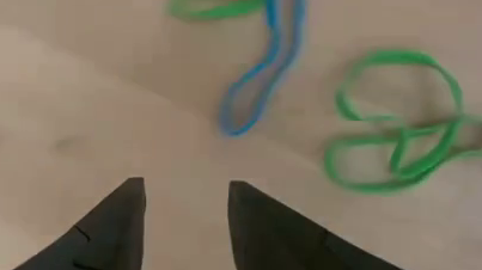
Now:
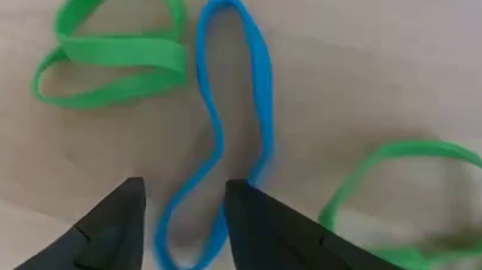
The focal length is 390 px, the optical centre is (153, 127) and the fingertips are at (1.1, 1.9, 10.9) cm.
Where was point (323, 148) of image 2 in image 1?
[335, 55]
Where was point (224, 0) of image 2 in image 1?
out of view
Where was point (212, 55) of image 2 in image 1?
out of view
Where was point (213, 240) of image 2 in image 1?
[257, 112]
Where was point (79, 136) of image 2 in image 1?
[193, 39]
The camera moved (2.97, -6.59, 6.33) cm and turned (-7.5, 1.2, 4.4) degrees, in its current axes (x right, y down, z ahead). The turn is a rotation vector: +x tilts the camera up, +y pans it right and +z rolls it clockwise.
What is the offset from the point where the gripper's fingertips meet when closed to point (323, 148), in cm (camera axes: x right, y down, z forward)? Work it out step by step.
Same point in image 1: (335, 55)
Lens distortion: small
With the camera's turn undone = (335, 55) rotated by (7.5, -1.2, -4.4) degrees = (323, -12)
Parallax in y = -12 - 148 = -160 px
Pixels from centre = -12 - 127 = -139 px
Depth = (focal length * move down - pixels from centre * move ahead) / parallax = (390 * (-6.59) - (-139) * 6.33) / (-160) = (-2570.1 - (-879.87)) / (-160) = -1690.23 / (-160) = 10.6 cm
Right of the camera = (x - centre x) * depth / focal length = (323 - 153) * 10.6 / 390 = 4.6 cm
Down from the camera = (y - centre y) * depth / focal length = (148 - 127) * 10.6 / 390 = 0.6 cm
Offset = (right, down, depth) - fingertips = (4.6, 0.6, 10.6) - (1.1, 1.9, 10.9) = (3.5, -1.3, -0.3) cm
Would closing now pinch that exact spot? maybe
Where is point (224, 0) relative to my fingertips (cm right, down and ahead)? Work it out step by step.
Same point in image 1: out of view, so can't triangulate
Depth: about 9.2 cm
Right of the camera = (x - centre x) * depth / focal length = (224 - 153) * 9.2 / 390 = 1.7 cm
Down from the camera = (y - centre y) * depth / focal length = (0 - 127) * 9.2 / 390 = -3.0 cm
Offset = (right, down, depth) - fingertips = (1.7, -3.0, 9.2) - (1.1, 1.9, 10.9) = (0.6, -4.9, -1.7) cm
Would closing now pinch that exact spot? no
